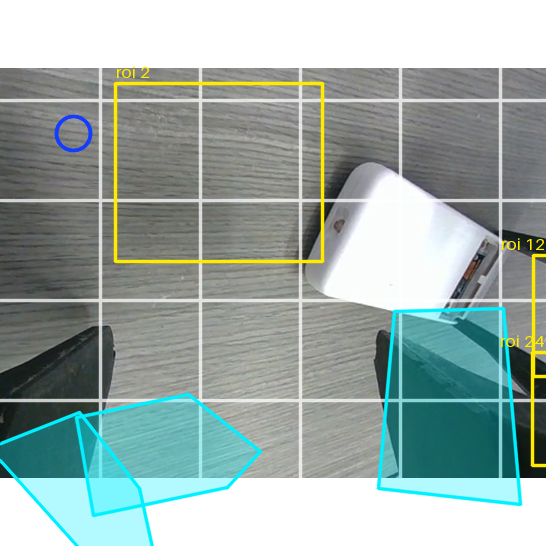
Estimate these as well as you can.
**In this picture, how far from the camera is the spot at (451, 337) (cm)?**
31.6 centimetres

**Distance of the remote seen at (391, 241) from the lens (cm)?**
19.9 centimetres

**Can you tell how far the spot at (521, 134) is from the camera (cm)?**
25.8 centimetres

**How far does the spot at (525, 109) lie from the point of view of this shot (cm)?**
25.0 centimetres

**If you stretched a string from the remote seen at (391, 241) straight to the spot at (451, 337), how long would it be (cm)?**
14.6 centimetres

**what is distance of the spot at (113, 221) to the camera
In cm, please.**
14.2 centimetres

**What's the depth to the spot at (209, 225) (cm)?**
16.3 centimetres

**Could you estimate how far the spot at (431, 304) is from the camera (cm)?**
24.4 centimetres

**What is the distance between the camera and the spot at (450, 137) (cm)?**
22.3 centimetres

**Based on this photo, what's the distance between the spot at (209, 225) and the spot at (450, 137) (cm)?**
12.7 centimetres

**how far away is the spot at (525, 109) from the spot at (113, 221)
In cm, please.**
21.8 centimetres

